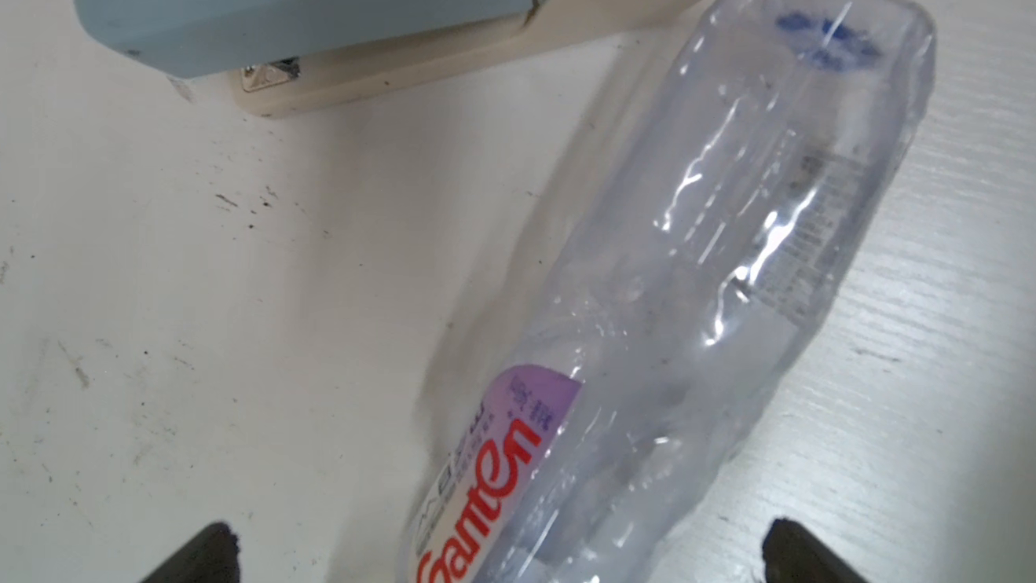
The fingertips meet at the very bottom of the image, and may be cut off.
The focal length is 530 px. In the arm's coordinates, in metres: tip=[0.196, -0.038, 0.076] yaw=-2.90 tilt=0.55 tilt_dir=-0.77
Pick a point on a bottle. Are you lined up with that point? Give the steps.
Bottle: pixel (697, 273)
Spot straight below the gripper: (524, 512)
Gap right in the picture ≈ 0.033 m
Gap up in the picture ≈ 0.047 m
Picture right, in the arm's axes = (cos(yaw), sin(yaw)) = (cos(-2.90), sin(-2.90)) = (-0.971, -0.239)
Picture up, in the arm's axes = (-sin(yaw), cos(yaw)) = (0.239, -0.971)
Move = gap right × picture right + gap up × picture up = 0.033 × (-0.971, -0.239) + 0.047 × (0.239, -0.971) = (-0.021, -0.054) m
Target = tip + move = (0.196, -0.038) + (-0.021, -0.054) = (0.175, -0.092) m
Distance to move = √((-0.021)² + (-0.054)²) = 0.058 m
Lined up (within 0.02 m)? 0.058 ≥ 0.02, so no
